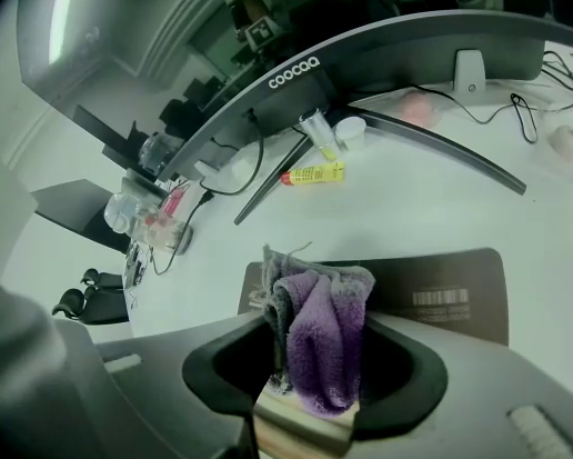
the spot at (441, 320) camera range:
7.1 centimeters
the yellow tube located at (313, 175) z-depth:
18.4 centimeters
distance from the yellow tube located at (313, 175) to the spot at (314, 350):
16.7 centimeters
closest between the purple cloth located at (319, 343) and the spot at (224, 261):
The purple cloth located at (319, 343)
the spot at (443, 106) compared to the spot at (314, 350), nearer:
The spot at (314, 350)
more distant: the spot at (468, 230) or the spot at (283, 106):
The spot at (283, 106)
